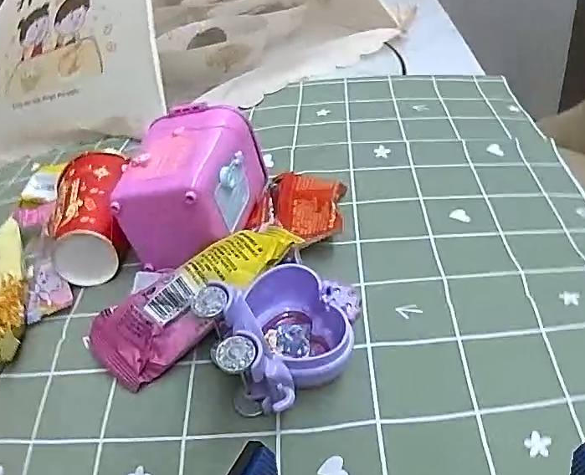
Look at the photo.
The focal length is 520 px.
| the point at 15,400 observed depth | 28 centimetres |
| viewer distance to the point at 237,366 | 22 centimetres |
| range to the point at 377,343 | 27 centimetres |
